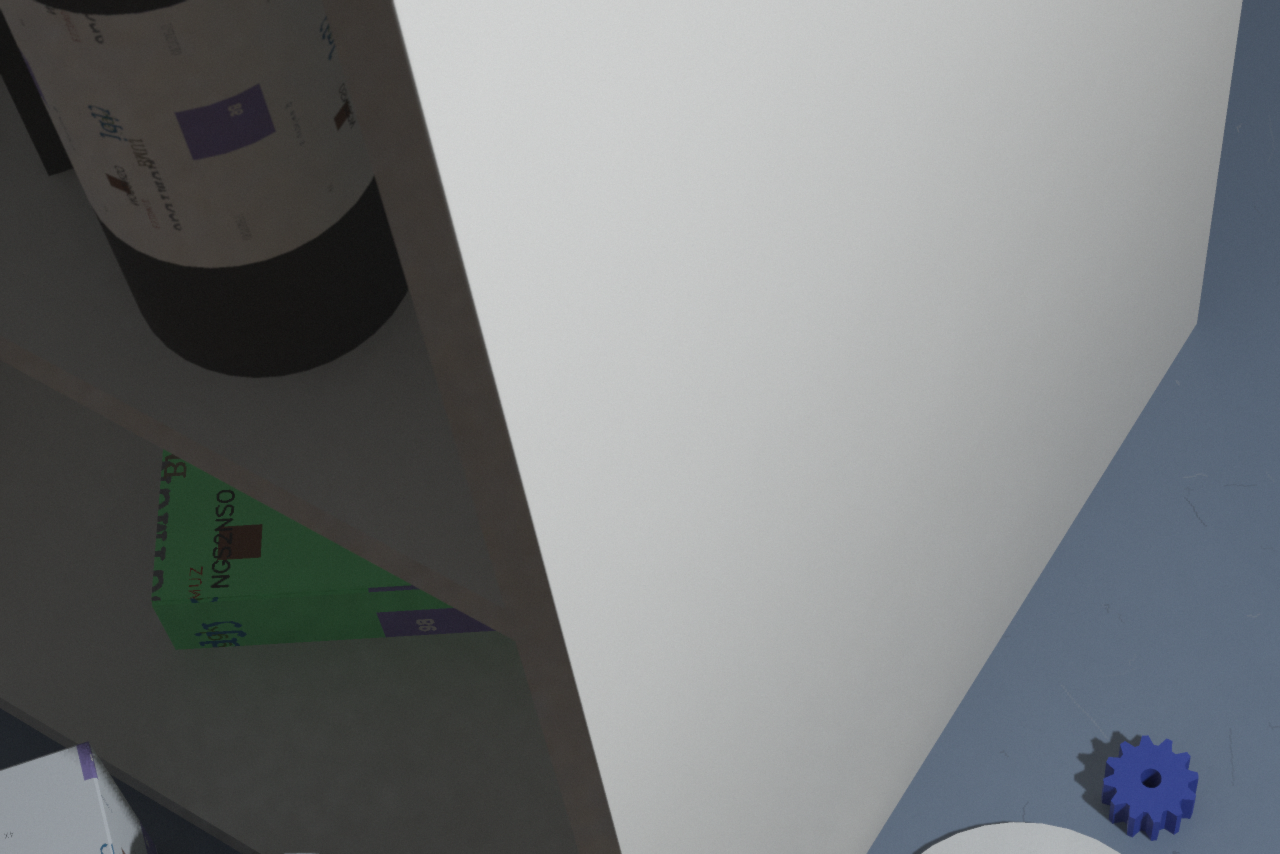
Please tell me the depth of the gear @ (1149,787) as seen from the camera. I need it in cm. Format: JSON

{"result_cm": 83.0}

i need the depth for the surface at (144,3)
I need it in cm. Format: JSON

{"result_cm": 46.0}

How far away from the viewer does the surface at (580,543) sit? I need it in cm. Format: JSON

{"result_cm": 50.8}

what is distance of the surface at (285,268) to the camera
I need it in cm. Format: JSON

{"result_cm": 53.1}

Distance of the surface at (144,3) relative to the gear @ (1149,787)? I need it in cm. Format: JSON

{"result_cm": 47.0}

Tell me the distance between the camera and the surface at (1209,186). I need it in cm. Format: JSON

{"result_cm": 83.5}

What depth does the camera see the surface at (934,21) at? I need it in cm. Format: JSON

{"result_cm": 55.1}

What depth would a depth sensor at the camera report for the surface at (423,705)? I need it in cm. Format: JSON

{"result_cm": 85.1}

